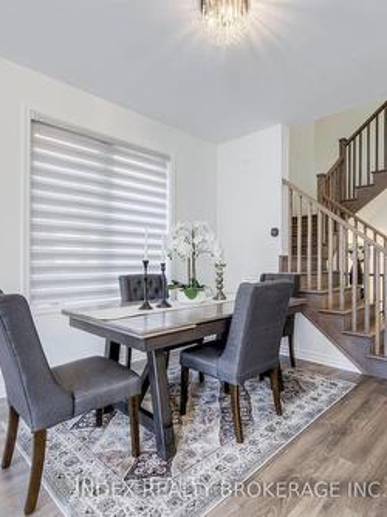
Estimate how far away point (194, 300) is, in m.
2.742
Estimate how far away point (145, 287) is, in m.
2.351
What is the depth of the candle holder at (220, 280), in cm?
290.0
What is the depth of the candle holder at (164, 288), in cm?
249.4
